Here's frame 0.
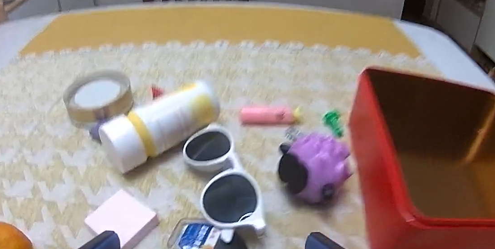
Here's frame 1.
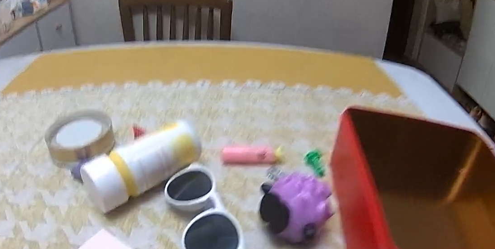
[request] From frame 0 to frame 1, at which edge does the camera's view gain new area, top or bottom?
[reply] top
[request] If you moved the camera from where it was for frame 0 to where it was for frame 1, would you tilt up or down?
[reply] up
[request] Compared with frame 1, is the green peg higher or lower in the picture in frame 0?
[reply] higher
